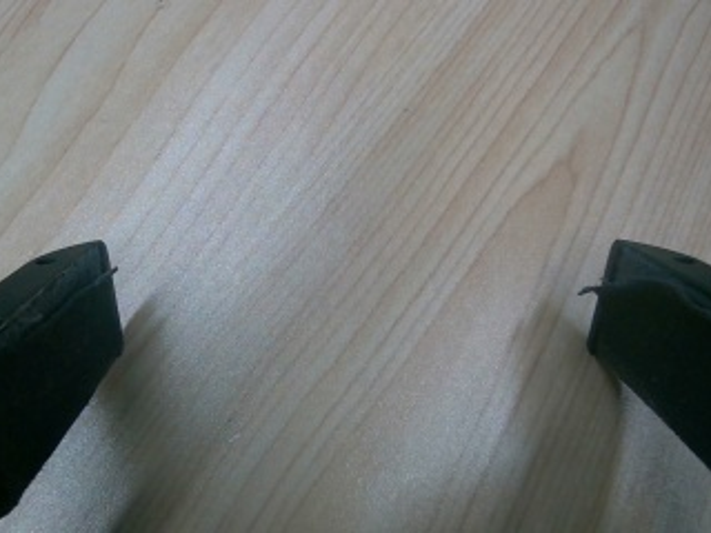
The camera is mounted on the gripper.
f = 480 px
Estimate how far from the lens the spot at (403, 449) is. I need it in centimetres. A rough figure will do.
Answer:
9 cm
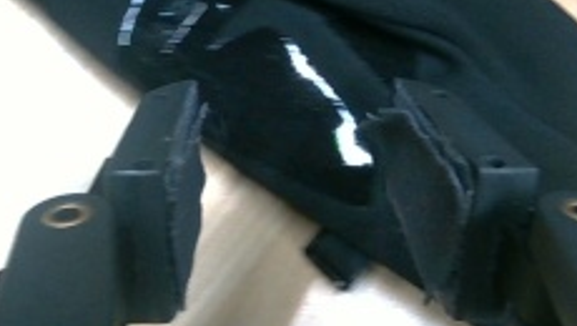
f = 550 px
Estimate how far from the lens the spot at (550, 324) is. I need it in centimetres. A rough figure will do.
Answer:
7 cm
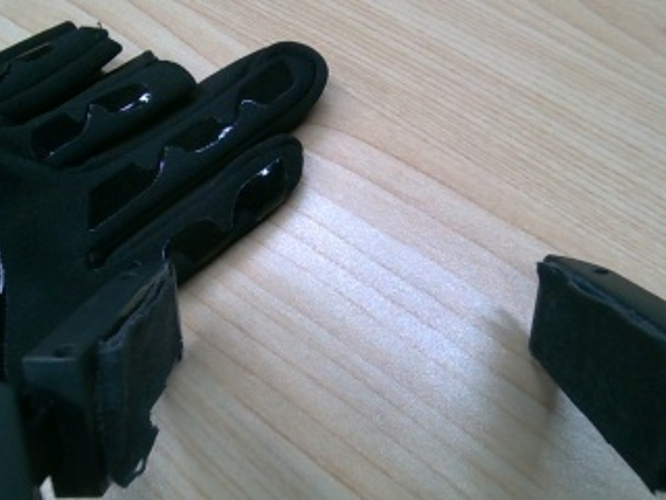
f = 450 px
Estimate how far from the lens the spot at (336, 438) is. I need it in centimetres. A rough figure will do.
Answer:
10 cm
